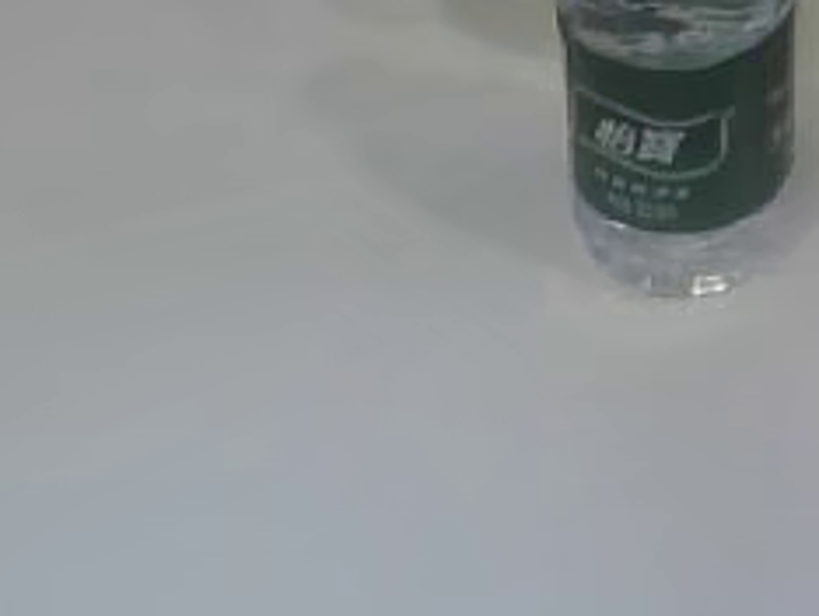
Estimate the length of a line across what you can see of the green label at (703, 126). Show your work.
Real span ≈ 5.6 cm
Endpoints: (571, 134), (791, 121)
Span in pixels = √((791 − 571)² + (134 − 121)²) = 220 px
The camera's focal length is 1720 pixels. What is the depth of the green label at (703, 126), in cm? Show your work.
Depth = focal length × real span / span in pixels = 1720 × 5.6 / 220 = 43.8 cm
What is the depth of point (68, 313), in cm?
48.8
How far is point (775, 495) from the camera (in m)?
0.43
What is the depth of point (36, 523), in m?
0.44
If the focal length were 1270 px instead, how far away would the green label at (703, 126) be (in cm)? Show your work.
Depth = focal length × real span / span in pixels = 1270 × 5.6 / 220 = 32.3 cm
